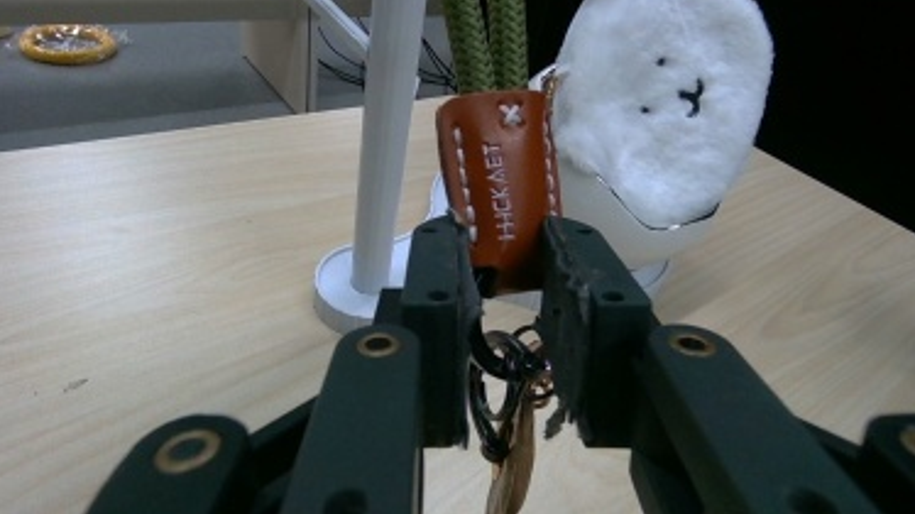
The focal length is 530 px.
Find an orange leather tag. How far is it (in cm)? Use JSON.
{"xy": [497, 160], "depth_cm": 9.0}
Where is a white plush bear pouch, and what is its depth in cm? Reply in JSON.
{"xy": [659, 72], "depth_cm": 28.2}
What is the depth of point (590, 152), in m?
0.261
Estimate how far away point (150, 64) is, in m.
1.858
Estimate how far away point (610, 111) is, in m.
0.270
